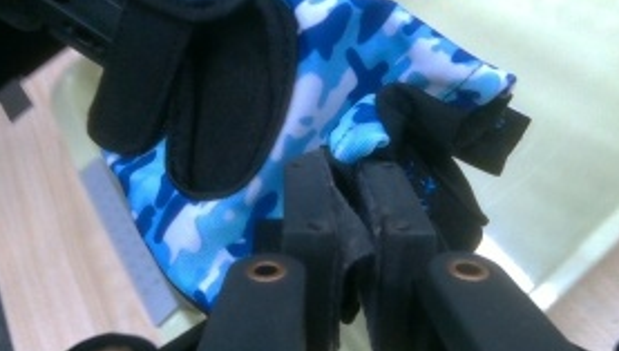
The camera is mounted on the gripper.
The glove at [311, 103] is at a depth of 11.8 centimeters.
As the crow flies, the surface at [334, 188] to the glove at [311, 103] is 3.2 centimeters.
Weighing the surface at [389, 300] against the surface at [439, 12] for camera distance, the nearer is the surface at [389, 300].
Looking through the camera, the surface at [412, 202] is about 8.3 centimeters away.
